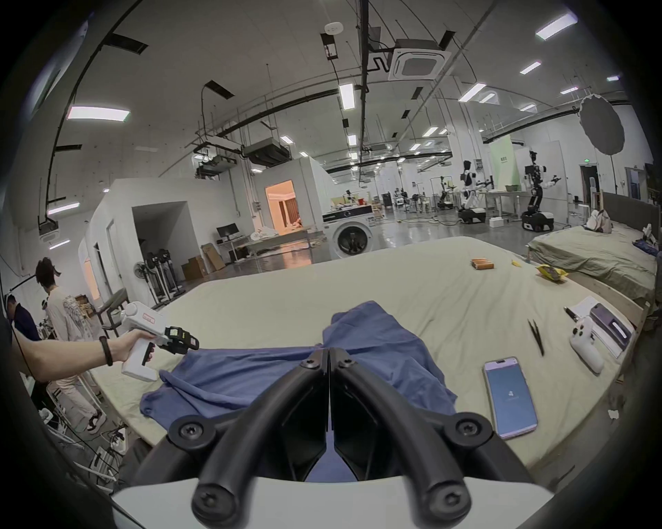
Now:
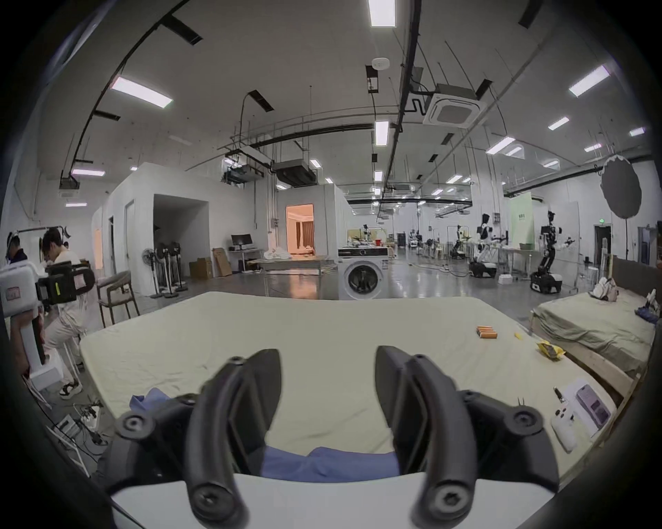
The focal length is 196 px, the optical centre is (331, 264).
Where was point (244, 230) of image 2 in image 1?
[228, 220]
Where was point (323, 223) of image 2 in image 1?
[305, 197]
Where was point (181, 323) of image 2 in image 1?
[178, 316]
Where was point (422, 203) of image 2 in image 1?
[402, 160]
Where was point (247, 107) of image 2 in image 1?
[206, 99]
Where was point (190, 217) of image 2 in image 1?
[172, 221]
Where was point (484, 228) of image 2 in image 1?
[467, 175]
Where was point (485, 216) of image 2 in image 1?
[467, 163]
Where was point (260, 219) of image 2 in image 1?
[242, 206]
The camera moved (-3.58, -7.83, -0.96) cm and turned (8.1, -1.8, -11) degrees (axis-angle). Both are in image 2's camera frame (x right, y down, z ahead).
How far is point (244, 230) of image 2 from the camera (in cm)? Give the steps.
Match in image 1: (228, 220)
Lens distortion: too large to triangulate
Depth ≈ 672.0 cm
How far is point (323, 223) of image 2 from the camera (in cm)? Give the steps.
Match in image 1: (305, 197)
Lens distortion: small
Corrected for the turn = (305, 197) rotated by (-8.1, 1.8, 11) degrees = (322, 224)
Disparity in x = 322 - 323 = -1 px, too small to triangulate
Depth ≈ 730.0 cm
